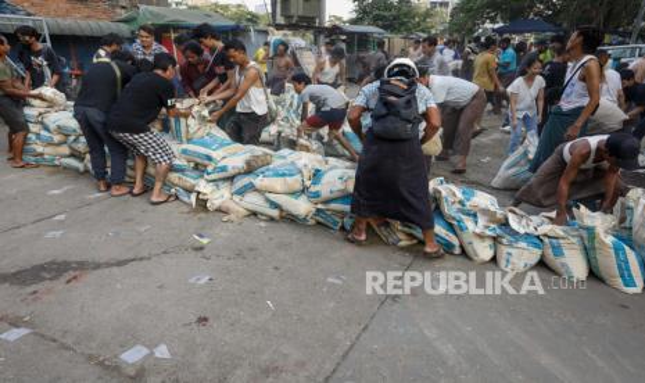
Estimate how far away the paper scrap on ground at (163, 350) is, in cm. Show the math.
Edge pixels: (152, 352), (170, 352)
Physical size ≈ 8.9 cm
Size in the image = 170 - 152 = 18 px
Focal length ≈ 430 px
Distance from the camera = focal length * physical size / size in the image = 430 * 8.9 / 18 = 212.6 cm
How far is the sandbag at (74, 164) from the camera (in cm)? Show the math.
Edge pixels: (59, 160), (86, 169)
Physical size ≈ 32.0 cm
Size in the image = sqrt((86 - 59)^2 + (169 - 160)^2) = 28 px
Distance from the camera = focal length * physical size / size in the image = 430 * 32.0 / 28 = 491.4 cm
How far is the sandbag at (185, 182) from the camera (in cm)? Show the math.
Edge pixels: (169, 172), (198, 182)
Physical size ≈ 29.8 cm
Size in the image = sqrt((198 - 169)^2 + (182 - 172)^2) = 31 px
Distance from the camera = focal length * physical size / size in the image = 430 * 29.8 / 31 = 413.4 cm
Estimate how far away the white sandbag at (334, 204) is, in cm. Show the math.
Edge pixels: (317, 204), (351, 204)
Physical size ≈ 27.4 cm
Size in the image = 351 - 317 = 34 px
Distance from the camera = focal length * physical size / size in the image = 430 * 27.4 / 34 = 346.5 cm
